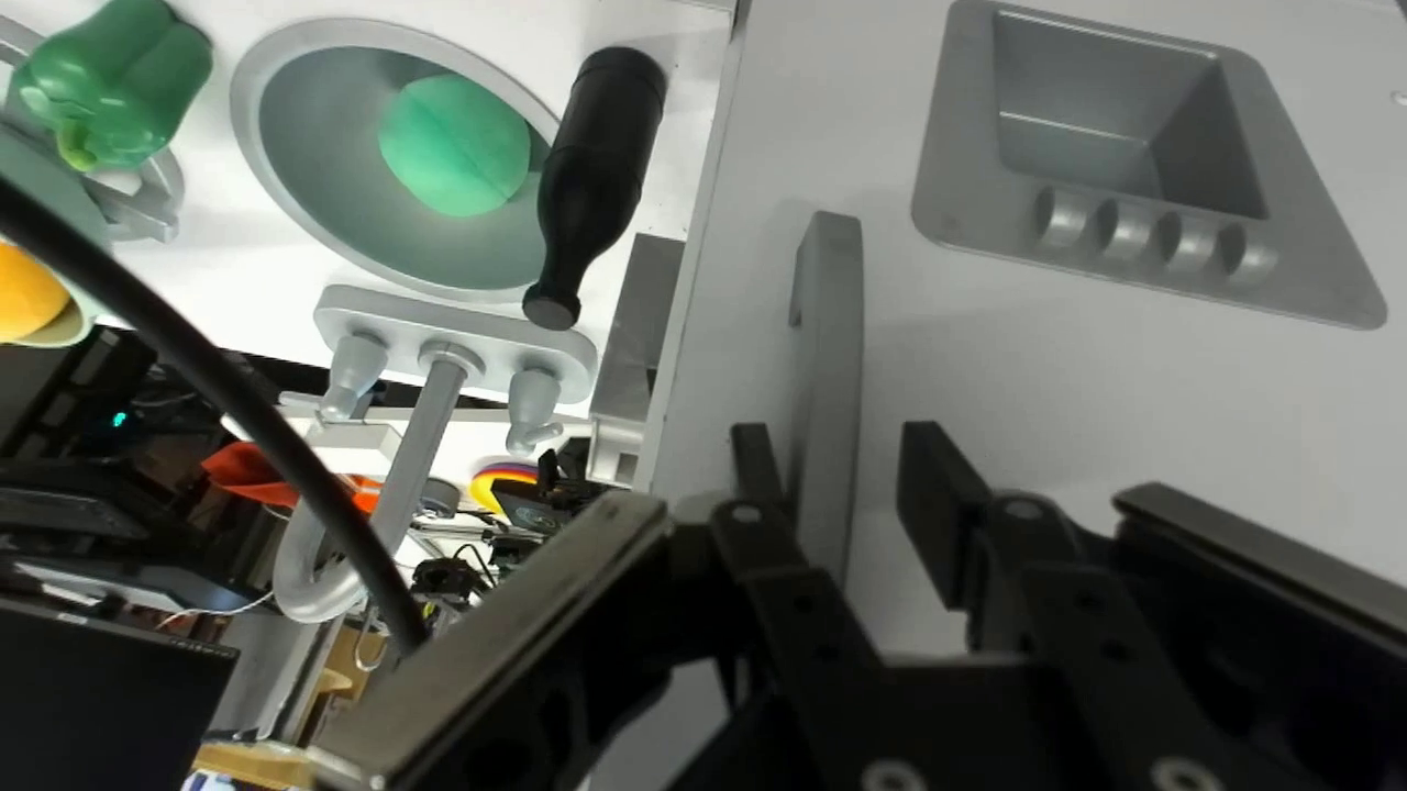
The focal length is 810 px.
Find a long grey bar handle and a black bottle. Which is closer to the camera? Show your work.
Long grey bar handle: pixel (828, 287), depth: about 19.0 cm
Black bottle: pixel (598, 160), depth: about 26.1 cm
Compare the depths: 19.0 < 26.1
Closer to the camera: long grey bar handle
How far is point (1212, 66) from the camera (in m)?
0.296
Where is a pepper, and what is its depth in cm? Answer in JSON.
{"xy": [110, 80], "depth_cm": 27.4}
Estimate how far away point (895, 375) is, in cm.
20.7
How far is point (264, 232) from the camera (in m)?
0.411
